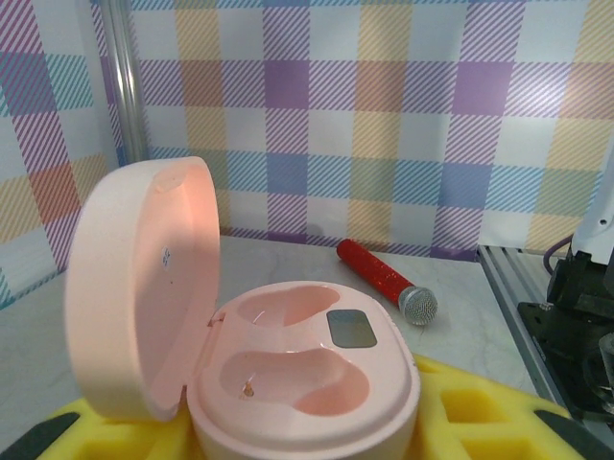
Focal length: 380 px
Find the distance between the surface at (554, 214) and the surface at (75, 129). A rough figure will do. -> 903 mm
Find the distance between the surface at (562, 77) and the surface at (467, 186). A rough figure will do. -> 230 mm
Find the distance between the surface at (590, 310) and the surface at (32, 220). A rough figure will do. -> 786 mm
Camera-to-surface at (368, 365) range? A rough figure will do. -> 64 mm
Quick one: depth of the surface at (32, 220)? A rough figure will do. -> 606 mm
